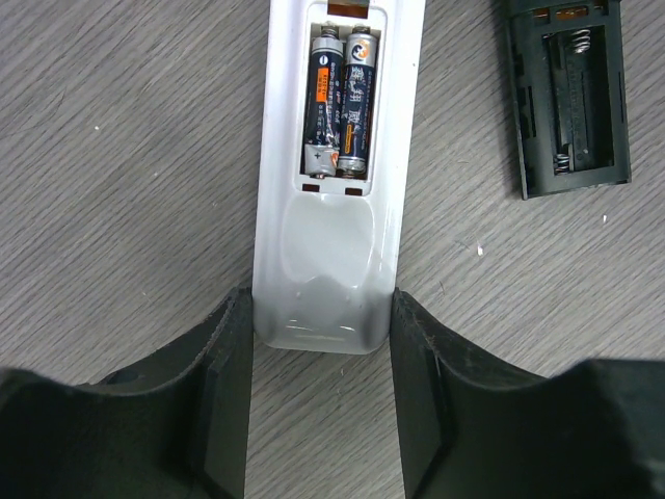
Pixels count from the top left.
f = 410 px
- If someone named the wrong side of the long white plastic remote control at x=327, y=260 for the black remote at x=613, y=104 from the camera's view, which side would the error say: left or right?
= left
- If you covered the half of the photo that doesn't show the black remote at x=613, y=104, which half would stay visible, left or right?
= right
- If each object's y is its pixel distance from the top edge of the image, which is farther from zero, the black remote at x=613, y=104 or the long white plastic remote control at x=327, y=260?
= the long white plastic remote control
